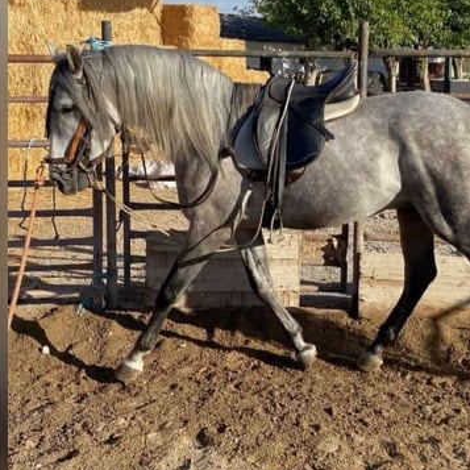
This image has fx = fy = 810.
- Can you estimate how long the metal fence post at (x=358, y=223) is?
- Approximately 1.56 metres
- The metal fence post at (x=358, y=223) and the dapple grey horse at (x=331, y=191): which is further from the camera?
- The metal fence post
